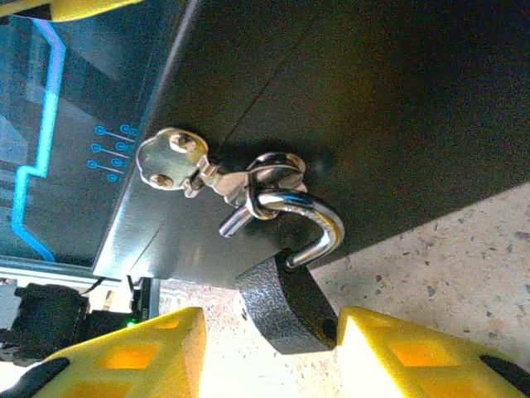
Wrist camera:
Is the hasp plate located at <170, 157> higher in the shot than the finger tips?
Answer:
Yes.
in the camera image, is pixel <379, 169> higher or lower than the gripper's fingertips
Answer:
In the camera image, pixel <379, 169> appears higher than the gripper's fingertips.
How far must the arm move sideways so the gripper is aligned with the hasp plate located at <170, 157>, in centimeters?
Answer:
2.3 centimeters to the left, roughly.
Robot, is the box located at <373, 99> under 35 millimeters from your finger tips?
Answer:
no
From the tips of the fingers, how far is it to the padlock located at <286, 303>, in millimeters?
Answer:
That's about 7 millimeters.
